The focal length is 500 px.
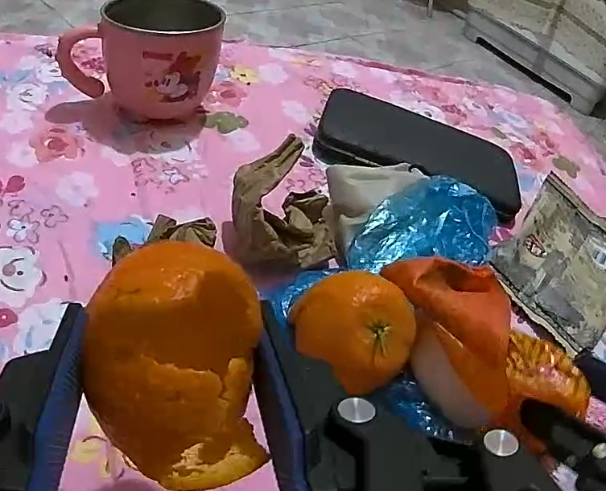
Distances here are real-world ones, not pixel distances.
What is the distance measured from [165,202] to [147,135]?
64 millimetres

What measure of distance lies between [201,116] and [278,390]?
10.69 inches

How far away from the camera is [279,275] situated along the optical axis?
0.800ft

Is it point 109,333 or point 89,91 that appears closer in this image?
point 109,333

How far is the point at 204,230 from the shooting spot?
8.08 inches

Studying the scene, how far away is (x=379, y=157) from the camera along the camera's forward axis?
319mm

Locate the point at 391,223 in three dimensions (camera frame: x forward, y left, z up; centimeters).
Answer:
(23.5, -4.3, 1.0)

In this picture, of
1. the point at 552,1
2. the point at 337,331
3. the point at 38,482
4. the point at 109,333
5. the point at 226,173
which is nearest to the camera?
the point at 38,482

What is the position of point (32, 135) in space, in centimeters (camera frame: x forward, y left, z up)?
(27.1, 16.6, 6.8)

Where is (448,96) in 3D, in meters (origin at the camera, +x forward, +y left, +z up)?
(0.435, -0.140, 0.131)

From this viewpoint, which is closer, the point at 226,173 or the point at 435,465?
the point at 435,465

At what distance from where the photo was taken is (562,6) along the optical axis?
1737 millimetres

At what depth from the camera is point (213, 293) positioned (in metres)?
0.099

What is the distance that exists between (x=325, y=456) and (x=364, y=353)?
10.6 cm

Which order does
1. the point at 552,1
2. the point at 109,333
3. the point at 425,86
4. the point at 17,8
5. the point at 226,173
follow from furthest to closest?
the point at 552,1 → the point at 17,8 → the point at 425,86 → the point at 226,173 → the point at 109,333

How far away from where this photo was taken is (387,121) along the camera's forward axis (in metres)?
0.350

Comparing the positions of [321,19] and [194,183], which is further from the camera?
[321,19]

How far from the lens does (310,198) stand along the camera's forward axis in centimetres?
26.0

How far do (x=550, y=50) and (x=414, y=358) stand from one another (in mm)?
2174

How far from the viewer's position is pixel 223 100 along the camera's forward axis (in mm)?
344

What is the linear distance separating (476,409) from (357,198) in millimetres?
129

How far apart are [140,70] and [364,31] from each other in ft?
5.832

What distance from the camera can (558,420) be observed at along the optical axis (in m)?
0.166
